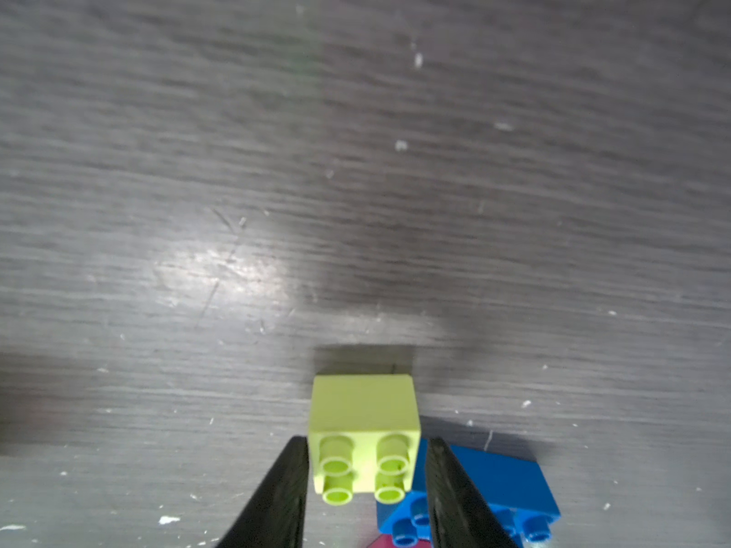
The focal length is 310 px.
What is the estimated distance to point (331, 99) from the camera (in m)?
0.06

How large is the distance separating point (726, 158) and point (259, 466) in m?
0.17

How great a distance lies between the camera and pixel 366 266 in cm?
8.1

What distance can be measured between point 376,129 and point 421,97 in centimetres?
1.1

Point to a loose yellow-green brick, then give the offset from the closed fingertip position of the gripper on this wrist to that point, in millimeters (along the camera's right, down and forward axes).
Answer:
(362, 403), offset (-4, -15, -3)

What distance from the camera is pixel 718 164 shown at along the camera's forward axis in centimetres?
6.9

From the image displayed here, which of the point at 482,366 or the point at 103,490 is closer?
the point at 482,366

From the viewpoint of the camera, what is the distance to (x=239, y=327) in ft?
0.30

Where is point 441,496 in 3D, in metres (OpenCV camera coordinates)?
(0.021, 0.056, 0.082)

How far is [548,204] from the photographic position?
7.3cm

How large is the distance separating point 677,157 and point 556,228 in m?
0.03

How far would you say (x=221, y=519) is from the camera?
151 millimetres

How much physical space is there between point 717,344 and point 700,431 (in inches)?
1.98

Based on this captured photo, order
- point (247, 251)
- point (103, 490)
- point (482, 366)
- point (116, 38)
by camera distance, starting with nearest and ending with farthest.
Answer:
1. point (116, 38)
2. point (247, 251)
3. point (482, 366)
4. point (103, 490)

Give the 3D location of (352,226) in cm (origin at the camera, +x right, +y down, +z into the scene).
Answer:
(-0.3, -1.1, 7.5)

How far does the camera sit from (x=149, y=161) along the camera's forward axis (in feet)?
0.22

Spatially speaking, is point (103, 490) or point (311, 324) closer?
point (311, 324)

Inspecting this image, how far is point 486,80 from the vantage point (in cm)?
6.0
